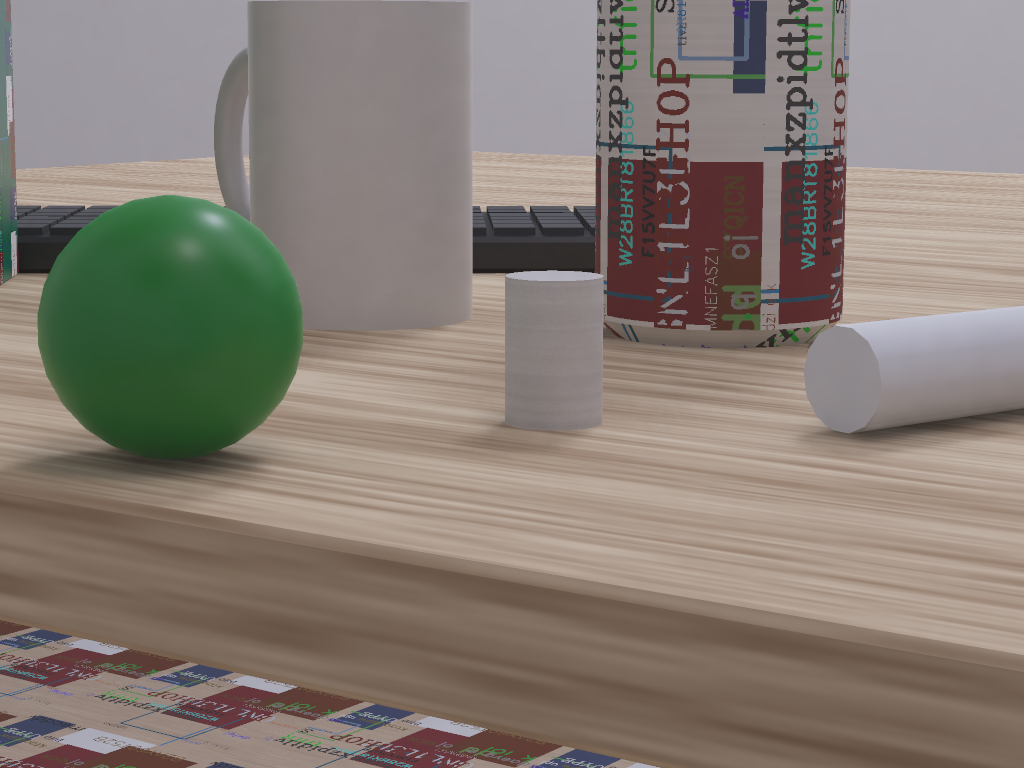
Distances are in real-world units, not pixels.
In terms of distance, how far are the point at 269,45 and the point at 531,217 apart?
277mm

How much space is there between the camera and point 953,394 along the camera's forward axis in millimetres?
525

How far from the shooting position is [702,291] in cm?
65.8

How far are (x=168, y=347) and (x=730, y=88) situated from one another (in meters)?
0.243

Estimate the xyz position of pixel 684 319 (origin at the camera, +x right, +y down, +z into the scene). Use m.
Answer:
(0.050, -0.019, 0.661)

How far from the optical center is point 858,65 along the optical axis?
12.027 ft

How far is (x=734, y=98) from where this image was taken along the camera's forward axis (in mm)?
649

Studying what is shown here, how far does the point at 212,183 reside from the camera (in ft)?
4.540

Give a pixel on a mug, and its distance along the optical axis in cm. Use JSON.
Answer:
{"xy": [357, 155], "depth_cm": 69.4}

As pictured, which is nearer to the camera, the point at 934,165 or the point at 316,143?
the point at 316,143

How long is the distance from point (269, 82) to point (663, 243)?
0.137 meters

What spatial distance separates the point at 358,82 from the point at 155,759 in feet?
8.790

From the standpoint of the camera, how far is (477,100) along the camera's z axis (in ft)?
12.608

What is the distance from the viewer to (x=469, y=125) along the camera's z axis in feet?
2.363

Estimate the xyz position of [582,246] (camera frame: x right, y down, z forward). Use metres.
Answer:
(0.027, -0.053, 0.870)

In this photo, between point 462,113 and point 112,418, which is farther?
point 462,113

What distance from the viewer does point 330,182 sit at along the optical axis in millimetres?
696

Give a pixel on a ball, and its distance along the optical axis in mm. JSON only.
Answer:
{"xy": [170, 327], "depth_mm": 460}

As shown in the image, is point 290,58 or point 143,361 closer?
point 143,361
